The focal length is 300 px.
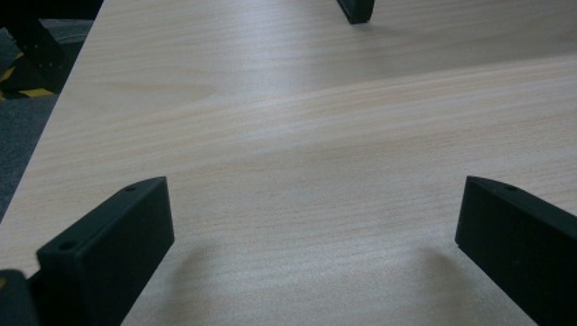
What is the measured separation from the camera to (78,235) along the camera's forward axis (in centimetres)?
6.5

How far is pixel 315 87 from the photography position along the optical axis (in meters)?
0.208

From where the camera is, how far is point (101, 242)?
0.065 metres

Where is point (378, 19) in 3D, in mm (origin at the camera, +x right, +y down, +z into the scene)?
(80, -127, 260)

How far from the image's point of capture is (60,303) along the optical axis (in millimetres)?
61

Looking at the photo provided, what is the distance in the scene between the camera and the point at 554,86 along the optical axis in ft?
0.657

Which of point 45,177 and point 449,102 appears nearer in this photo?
point 45,177

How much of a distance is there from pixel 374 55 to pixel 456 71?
0.060 metres

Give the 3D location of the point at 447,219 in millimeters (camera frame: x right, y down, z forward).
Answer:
(78, 28, 145)

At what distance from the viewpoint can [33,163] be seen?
6.90 inches

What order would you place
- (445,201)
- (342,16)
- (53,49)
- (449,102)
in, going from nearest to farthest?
(445,201) < (449,102) < (342,16) < (53,49)

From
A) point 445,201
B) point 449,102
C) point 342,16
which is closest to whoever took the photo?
point 445,201

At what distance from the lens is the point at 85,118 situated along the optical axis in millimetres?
197

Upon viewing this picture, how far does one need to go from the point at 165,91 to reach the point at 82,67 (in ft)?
0.271

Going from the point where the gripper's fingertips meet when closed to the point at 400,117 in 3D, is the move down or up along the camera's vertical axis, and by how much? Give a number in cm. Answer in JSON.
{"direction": "up", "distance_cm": 3.7}

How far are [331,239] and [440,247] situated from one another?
0.050m

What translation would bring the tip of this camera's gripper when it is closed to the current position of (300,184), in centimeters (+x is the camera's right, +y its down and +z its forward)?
(-0.3, 0.4, 4.7)

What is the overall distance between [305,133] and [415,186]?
70 mm

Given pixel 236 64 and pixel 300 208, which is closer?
pixel 300 208

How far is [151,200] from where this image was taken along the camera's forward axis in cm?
8.6

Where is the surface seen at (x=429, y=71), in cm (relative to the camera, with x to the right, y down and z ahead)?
(10.3, -6.7, 21.5)

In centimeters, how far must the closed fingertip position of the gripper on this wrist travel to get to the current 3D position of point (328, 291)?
5.0

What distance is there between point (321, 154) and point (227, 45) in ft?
0.448

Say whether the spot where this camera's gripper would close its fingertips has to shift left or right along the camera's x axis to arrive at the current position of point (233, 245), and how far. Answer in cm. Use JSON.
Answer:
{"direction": "left", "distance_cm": 3.6}

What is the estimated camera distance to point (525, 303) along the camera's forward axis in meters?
0.074

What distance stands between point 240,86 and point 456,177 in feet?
0.492

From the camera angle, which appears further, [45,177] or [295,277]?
[45,177]
